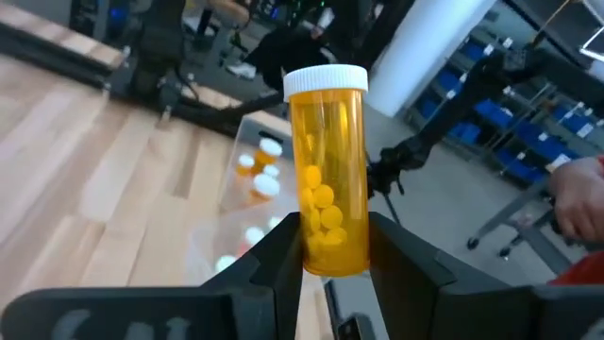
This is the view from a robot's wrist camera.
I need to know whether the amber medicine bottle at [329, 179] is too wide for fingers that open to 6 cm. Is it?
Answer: No
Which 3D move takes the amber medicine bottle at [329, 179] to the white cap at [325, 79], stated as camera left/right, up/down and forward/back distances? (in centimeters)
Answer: Left by 0.2 cm, up by 3.1 cm, back by 0.4 cm
